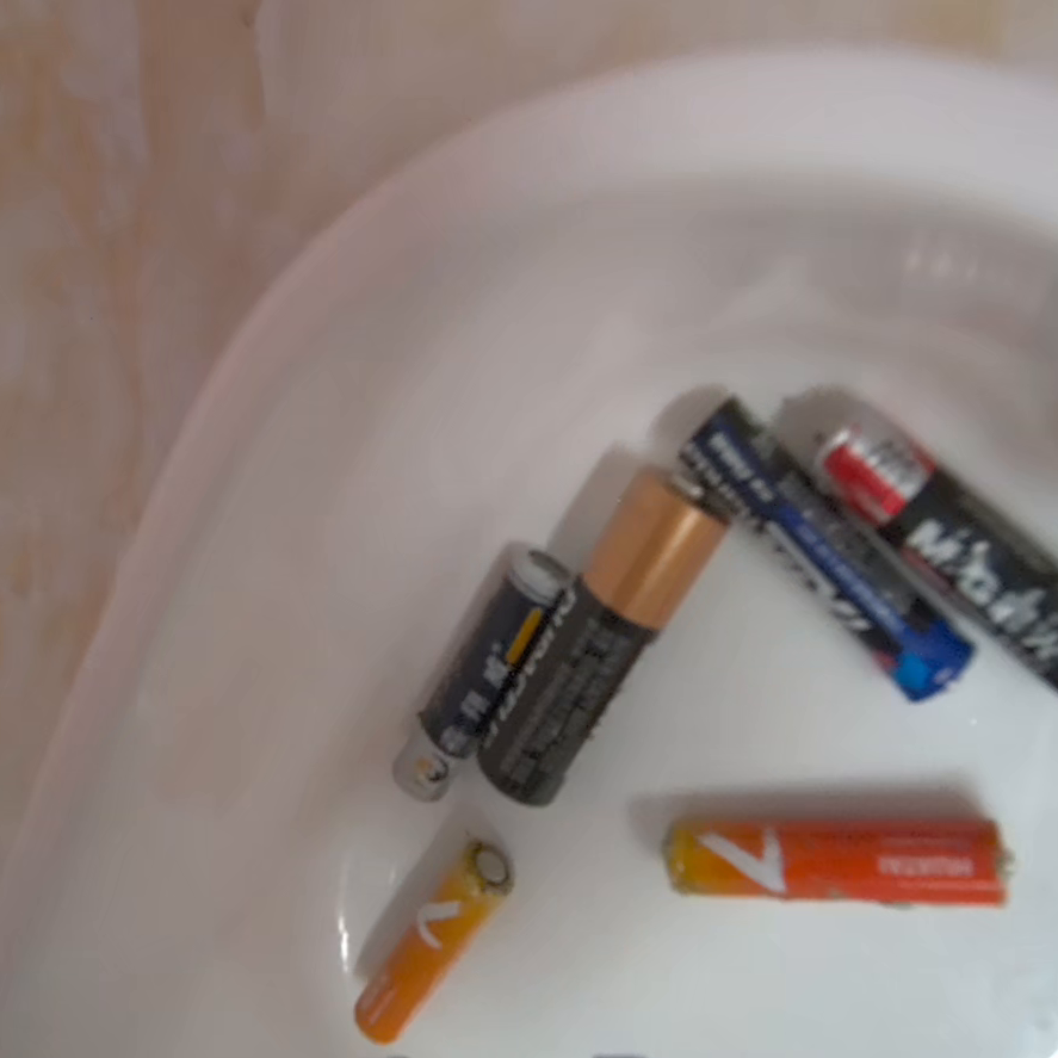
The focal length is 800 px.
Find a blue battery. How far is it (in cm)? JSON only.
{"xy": [762, 487], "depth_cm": 9.8}
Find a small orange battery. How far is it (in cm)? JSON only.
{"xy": [938, 864], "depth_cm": 10.1}
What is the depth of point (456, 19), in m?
0.108
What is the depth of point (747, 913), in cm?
11.9
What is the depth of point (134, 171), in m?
0.133
